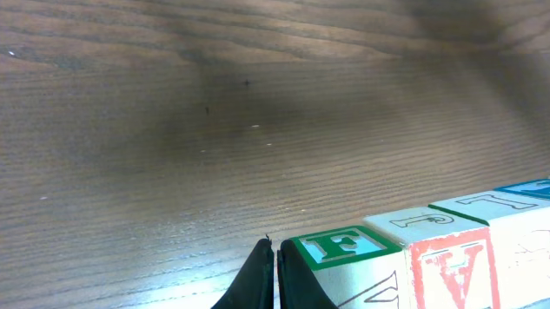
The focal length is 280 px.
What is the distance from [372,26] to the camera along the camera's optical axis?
0.878 ft

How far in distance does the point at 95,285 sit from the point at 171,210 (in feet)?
0.20

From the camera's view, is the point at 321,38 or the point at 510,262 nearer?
the point at 510,262

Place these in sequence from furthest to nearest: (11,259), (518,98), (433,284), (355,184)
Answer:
1. (518,98)
2. (355,184)
3. (11,259)
4. (433,284)

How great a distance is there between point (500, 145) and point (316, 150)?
8.62 inches

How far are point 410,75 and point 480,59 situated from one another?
104 millimetres

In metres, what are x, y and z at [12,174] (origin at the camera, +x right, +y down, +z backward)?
(-0.158, 0.012, -0.170)

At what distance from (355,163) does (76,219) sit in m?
0.21

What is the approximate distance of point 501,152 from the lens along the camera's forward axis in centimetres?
29.7

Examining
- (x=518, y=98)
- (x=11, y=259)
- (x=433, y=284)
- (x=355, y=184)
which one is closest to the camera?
(x=433, y=284)

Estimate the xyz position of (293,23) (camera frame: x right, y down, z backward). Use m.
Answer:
(0.016, -0.112, -0.242)

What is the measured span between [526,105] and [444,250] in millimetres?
349

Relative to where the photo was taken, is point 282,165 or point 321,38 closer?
point 282,165

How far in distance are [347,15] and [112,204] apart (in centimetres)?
24.9

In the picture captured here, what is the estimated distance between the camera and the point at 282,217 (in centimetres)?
21.5

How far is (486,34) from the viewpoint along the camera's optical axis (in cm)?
31.6

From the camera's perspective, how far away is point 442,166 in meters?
0.27

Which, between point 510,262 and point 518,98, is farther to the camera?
point 518,98

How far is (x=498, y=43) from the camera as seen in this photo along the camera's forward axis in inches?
12.58

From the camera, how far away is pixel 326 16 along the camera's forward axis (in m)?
0.25

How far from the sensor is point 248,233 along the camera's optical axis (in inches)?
8.09

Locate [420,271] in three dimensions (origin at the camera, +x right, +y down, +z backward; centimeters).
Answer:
(4.2, 3.4, -8.0)

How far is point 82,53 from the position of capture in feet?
0.62
